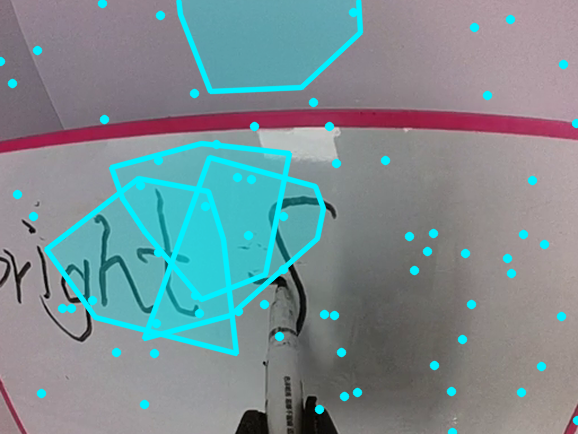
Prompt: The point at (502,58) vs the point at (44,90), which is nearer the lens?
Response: The point at (502,58).

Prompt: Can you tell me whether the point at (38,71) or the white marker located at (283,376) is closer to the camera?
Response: The white marker located at (283,376).

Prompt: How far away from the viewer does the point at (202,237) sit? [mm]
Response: 137 mm.

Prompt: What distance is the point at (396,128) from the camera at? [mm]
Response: 114 mm.

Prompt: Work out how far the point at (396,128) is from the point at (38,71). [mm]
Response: 839 mm.

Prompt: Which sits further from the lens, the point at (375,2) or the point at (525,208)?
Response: The point at (375,2).

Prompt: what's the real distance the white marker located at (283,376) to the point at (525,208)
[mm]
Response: 92 mm.

